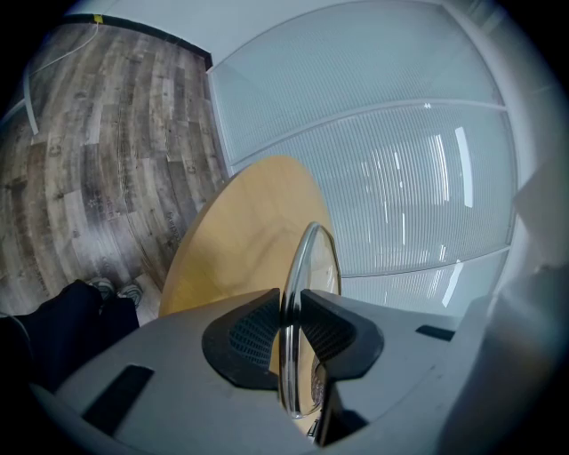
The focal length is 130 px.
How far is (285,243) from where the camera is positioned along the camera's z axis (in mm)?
222

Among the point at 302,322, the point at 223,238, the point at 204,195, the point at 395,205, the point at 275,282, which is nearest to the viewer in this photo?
the point at 302,322

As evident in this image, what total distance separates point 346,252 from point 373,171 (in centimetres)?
54.5

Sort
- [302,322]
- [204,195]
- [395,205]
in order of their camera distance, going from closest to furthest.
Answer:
[302,322], [395,205], [204,195]

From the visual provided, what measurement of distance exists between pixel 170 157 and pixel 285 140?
2.367 feet

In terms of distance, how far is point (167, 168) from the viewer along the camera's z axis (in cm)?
57.0

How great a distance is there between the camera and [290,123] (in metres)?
0.737

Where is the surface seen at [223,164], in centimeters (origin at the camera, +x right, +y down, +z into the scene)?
(-51.0, -50.2, 96.1)

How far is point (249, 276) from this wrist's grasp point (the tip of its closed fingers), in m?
0.061

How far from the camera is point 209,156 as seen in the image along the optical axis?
84.3cm

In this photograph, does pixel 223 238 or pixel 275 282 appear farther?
pixel 275 282

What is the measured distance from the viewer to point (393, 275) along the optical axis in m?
0.764

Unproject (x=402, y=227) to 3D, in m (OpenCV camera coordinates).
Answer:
(0.713, 0.006, 0.678)

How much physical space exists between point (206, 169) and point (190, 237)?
3.190 ft

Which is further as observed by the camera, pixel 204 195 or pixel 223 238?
pixel 204 195

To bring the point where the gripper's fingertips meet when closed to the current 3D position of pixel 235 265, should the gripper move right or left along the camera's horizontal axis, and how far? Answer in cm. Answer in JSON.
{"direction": "left", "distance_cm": 6.1}

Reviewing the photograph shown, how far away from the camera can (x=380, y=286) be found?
0.822 metres

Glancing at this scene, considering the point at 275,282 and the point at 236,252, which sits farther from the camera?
the point at 275,282

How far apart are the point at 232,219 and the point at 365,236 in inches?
34.05

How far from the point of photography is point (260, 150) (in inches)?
34.07

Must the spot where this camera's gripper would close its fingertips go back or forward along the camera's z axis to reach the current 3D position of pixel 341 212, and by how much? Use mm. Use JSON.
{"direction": "forward", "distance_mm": 693}

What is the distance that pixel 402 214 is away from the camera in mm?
660

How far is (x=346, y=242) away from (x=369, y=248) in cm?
16.1

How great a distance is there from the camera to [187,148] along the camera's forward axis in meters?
0.682

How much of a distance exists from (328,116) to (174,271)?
0.951 m

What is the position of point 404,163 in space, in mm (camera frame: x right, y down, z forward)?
(669, -364, 570)

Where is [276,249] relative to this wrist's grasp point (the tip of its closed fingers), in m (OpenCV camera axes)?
(-0.023, -0.019, 0.091)
